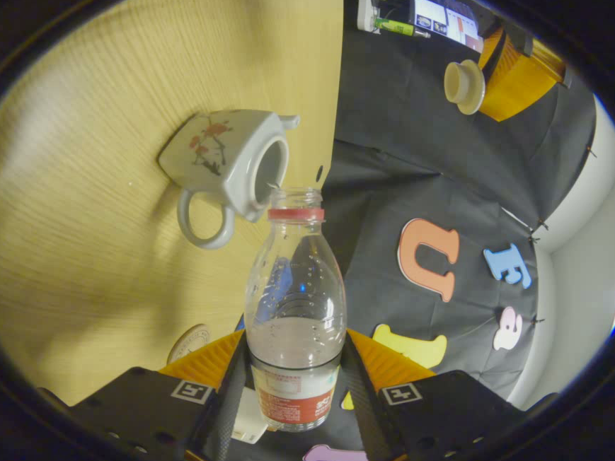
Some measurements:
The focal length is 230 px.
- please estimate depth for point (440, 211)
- 900mm.
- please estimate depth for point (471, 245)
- 852mm.
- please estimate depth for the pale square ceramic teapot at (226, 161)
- 116mm.
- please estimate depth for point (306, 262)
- 114mm.
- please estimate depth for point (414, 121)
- 786mm.
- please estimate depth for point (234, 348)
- 108mm.
